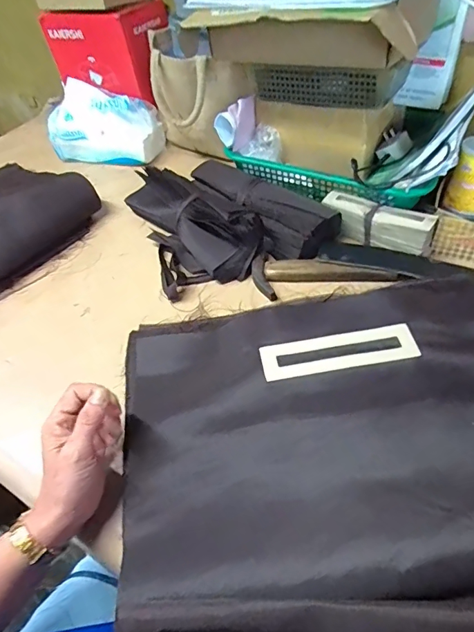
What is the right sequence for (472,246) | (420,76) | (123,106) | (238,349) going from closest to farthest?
(238,349) < (472,246) < (420,76) < (123,106)

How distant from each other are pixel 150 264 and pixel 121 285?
0.187 ft

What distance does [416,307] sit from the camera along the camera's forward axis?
48.2 cm

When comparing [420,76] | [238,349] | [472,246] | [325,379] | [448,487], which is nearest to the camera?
[448,487]

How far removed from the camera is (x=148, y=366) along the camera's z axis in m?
0.484

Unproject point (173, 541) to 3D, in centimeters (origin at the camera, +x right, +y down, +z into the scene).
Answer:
(-5.3, 18.8, 35.7)

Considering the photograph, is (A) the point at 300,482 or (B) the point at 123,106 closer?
(A) the point at 300,482

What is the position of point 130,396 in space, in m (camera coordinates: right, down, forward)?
(-0.116, 0.088, 0.467)

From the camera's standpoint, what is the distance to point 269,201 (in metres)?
0.665

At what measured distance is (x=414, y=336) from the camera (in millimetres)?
451

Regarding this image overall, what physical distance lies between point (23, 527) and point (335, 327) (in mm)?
348

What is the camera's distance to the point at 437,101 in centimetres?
71.2

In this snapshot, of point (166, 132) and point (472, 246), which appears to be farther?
point (166, 132)

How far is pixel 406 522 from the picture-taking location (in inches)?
13.69

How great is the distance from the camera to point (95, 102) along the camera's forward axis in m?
0.860

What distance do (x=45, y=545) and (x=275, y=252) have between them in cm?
47.2

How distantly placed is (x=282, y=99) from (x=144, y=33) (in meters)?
0.356

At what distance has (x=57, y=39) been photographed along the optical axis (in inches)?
36.38

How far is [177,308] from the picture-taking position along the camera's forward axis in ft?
1.943

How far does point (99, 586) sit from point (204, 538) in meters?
0.182

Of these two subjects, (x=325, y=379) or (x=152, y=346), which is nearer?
(x=325, y=379)

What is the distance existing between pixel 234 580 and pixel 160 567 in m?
0.060

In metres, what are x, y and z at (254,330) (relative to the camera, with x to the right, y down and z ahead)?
(0.020, 0.017, 0.482)
